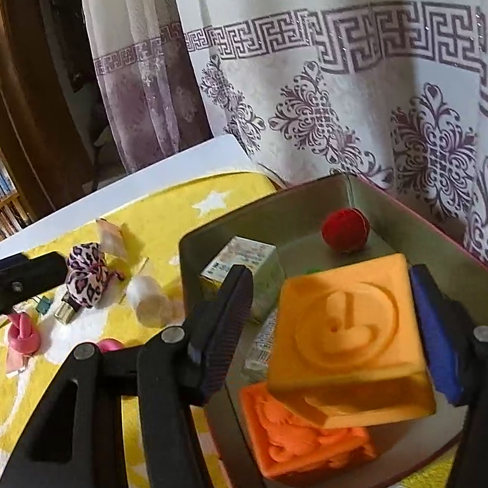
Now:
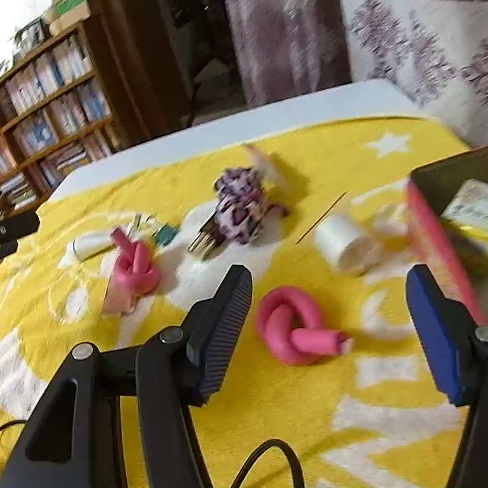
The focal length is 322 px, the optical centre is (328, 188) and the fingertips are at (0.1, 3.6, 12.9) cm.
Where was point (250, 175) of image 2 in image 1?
[89, 250]
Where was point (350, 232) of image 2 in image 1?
[147, 292]
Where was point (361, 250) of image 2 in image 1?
[153, 307]
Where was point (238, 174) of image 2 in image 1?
[81, 250]
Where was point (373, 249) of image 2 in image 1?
[165, 305]
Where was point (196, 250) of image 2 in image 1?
[60, 316]
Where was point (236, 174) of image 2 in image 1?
[79, 250]
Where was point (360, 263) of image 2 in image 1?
[156, 317]
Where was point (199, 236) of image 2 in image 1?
[61, 304]
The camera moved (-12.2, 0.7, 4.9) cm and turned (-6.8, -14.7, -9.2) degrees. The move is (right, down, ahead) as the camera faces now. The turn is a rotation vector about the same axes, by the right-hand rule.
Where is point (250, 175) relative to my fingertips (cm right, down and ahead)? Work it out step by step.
Same point in image 1: (89, 250)
Lens distortion: too large to triangulate
Depth ≈ 31.1 cm
Right of the camera ≈ -7.7 cm
Down from the camera ≈ -1.3 cm
Offset = (right, down, depth) - fingertips = (-7.7, -1.3, 31.1) - (0.1, 3.6, 12.9) = (-7.8, -4.9, 18.2) cm
Is that point where the fingertips would close? no
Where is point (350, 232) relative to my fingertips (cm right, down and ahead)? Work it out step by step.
Same point in image 1: (147, 292)
Lens distortion: too large to triangulate
Depth ≈ 23.2 cm
Right of the camera = (x - centre x) · depth / focal length = (350 - 328) · 23.2 / 322 = 1.6 cm
Down from the camera = (y - centre y) · depth / focal length = (232 - 188) · 23.2 / 322 = 3.2 cm
Offset = (right, down, depth) - fingertips = (1.6, 3.2, 23.2) - (0.1, 3.6, 12.9) = (1.5, -0.4, 10.3) cm
Is that point where the fingertips would close? no
